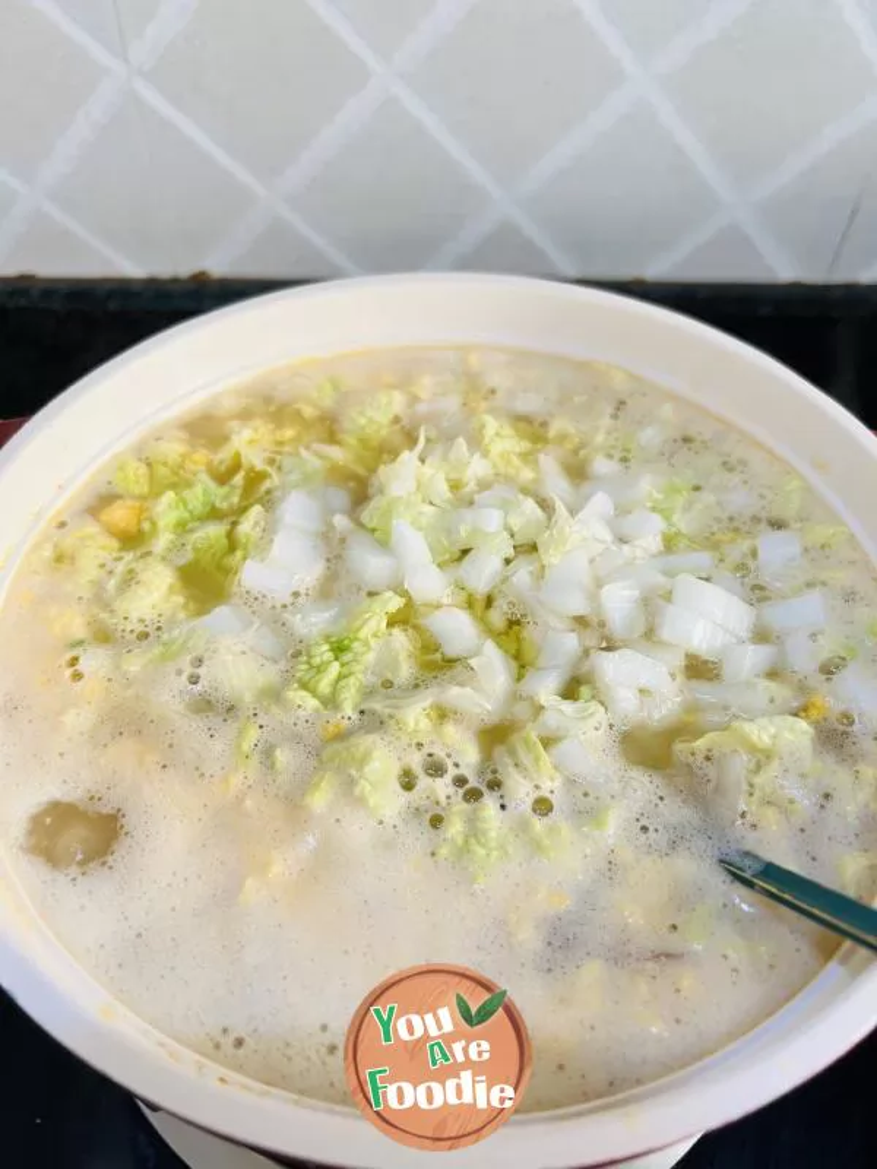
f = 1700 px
I'd like the distance from the camera to the chopped cabbage located at (345, 656).
about 0.430 m
Give the depth of pixel (262, 899) relative to the camera.
about 0.395 m
Depth check: is pixel (541, 589) in front of pixel (474, 219) from the camera's point of view?
yes
Distance of pixel (480, 19) from the lens?
about 0.469 m
